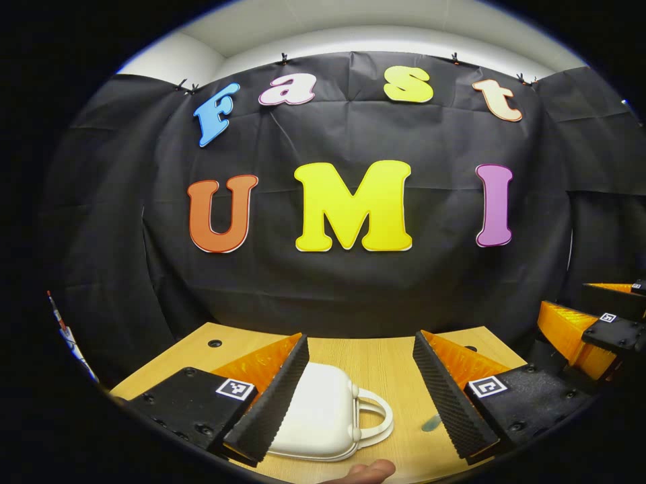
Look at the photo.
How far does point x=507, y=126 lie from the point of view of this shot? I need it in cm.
~42.6 centimetres
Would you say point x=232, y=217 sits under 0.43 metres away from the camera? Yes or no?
no
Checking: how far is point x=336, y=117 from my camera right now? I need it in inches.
~23.0 inches
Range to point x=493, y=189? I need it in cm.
~47.4 centimetres
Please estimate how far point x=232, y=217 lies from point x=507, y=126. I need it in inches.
~40.3 inches
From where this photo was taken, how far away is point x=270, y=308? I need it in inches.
~25.7 inches
